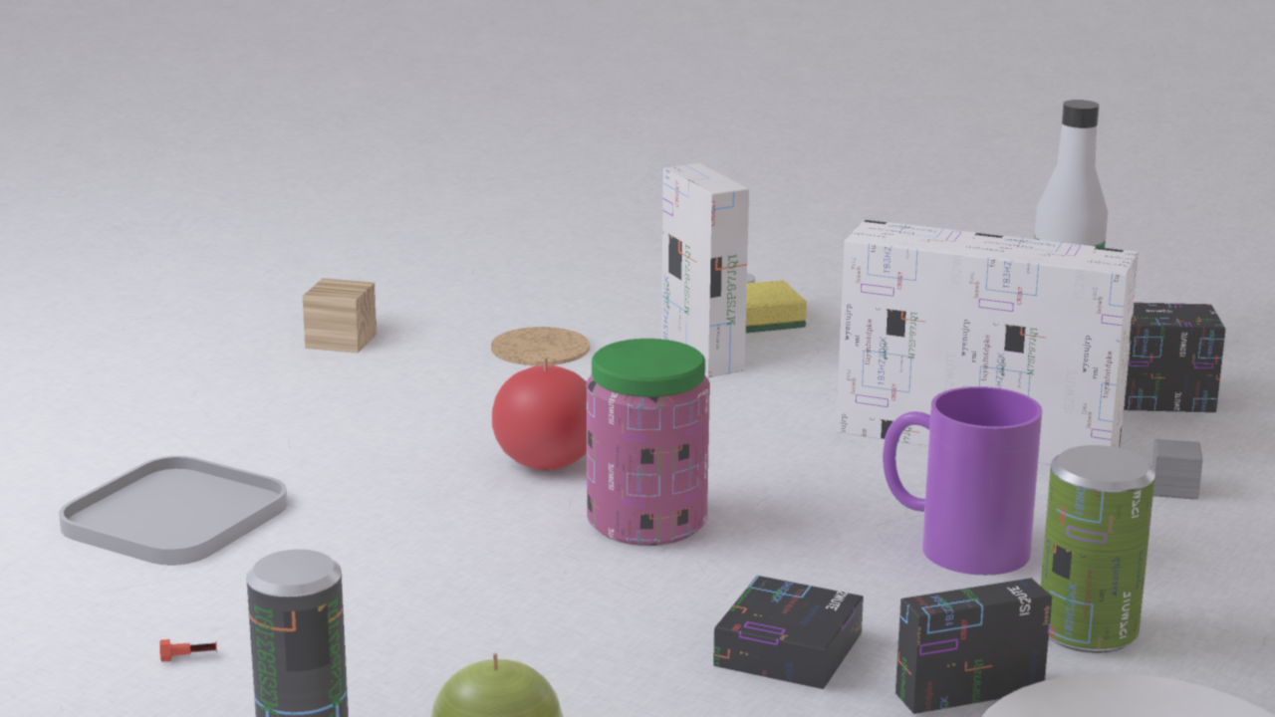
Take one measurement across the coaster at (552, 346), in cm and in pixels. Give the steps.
Real size ≈ 8.6 cm
Edges: (491, 346), (589, 346)
Apparent size = 589 - 491 = 98 px
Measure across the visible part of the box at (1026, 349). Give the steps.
Real size ≈ 22.3 cm
Edges: (841, 328), (1128, 362)
Apparent size = sqrt((1128 - 841)^2 + (362 - 328)^2) = 289 px
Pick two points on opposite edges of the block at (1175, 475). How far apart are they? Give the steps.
Real size ≈ 4.4 cm
Edges: (1174, 497), (1179, 440)
Apparent size = sqrt((1179 - 1174)^2 + (497 - 440)^2) = 57 px
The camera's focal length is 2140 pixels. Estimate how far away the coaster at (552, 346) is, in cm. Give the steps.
Depth = focal length * real size / apparent size = 2140 * 8.6 / 98 = 187.8 cm
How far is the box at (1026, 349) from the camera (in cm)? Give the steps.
Depth = focal length * real size / apparent size = 2140 * 22.3 / 289 = 165.1 cm
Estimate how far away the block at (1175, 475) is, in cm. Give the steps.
Depth = focal length * real size / apparent size = 2140 * 4.4 / 57 = 165.2 cm
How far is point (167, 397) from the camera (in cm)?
178.8
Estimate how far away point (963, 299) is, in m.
1.650
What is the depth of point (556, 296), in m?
2.029
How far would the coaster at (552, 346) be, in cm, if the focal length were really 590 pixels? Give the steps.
Depth = focal length * real size / apparent size = 590 * 8.6 / 98 = 51.8 cm
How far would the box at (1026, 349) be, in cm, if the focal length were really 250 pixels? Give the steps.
Depth = focal length * real size / apparent size = 250 * 22.3 / 289 = 19.3 cm
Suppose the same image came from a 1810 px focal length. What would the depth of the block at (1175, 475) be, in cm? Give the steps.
Depth = focal length * real size / apparent size = 1810 * 4.4 / 57 = 139.7 cm
